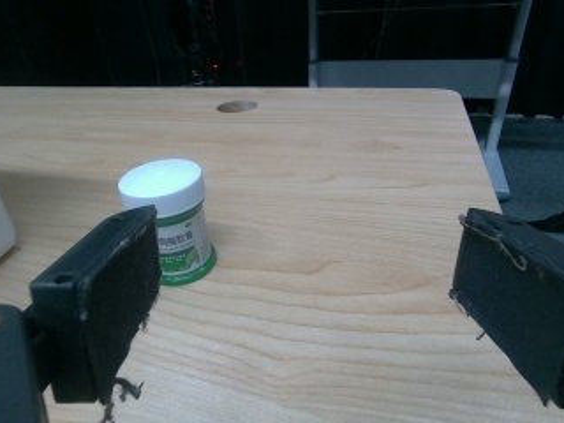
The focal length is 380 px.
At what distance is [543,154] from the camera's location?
1.797m

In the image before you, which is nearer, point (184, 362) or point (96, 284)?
point (96, 284)

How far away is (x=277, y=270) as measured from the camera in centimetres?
20.4

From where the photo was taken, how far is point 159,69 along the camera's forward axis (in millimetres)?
2128

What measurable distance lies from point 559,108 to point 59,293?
8.648ft

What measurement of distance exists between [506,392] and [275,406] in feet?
0.276

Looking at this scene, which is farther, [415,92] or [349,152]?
[415,92]

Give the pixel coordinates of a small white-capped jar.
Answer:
(168, 219)

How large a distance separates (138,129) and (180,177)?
0.256 m

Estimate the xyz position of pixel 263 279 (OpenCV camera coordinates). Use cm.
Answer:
(-1.0, 3.5, 19.9)

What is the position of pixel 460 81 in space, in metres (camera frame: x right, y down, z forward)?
(0.684, -0.498, 1.486)

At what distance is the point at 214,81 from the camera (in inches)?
86.12

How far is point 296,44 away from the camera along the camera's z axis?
211.9 cm

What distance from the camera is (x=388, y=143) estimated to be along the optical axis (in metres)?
0.340

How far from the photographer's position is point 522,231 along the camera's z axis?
0.082 m

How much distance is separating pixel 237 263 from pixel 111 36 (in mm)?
2255

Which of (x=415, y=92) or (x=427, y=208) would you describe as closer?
(x=427, y=208)

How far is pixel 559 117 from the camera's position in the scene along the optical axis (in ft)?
7.028
